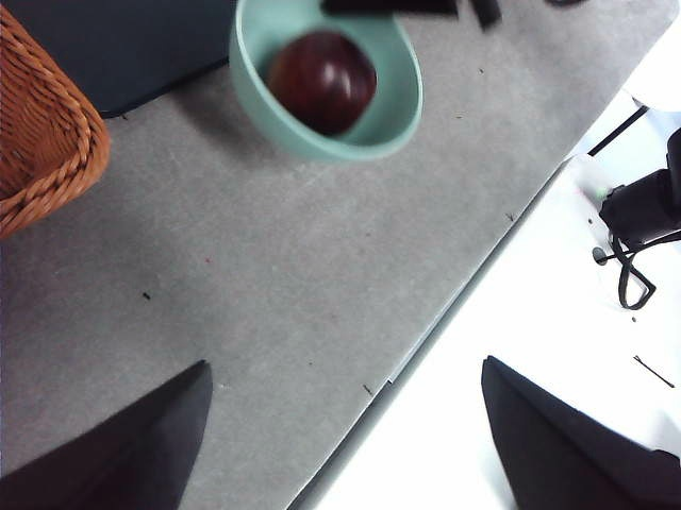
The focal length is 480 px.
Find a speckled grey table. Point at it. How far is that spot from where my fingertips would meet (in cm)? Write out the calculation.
Where the fingertips would meet: pixel (352, 371), depth ≈ 12.3 cm
Speckled grey table: pixel (267, 276), depth ≈ 33.3 cm
Forward = object depth − fingertip depth = 33.3 − 12.3 = 21.0 cm
Right of the fingertips ≈ -5.7 cm
Down from the fingertips ≈ -1.5 cm
Total distance = √(forward² + right² + down²) = √(21.0² + (-5.7)² + (-1.5)²) = 21.8 cm
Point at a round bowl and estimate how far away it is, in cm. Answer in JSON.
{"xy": [396, 112], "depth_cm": 33.6}
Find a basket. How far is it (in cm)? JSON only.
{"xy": [48, 139], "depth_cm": 26.1}
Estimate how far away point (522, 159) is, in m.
0.482
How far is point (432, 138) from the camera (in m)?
0.437
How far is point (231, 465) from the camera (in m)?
0.289
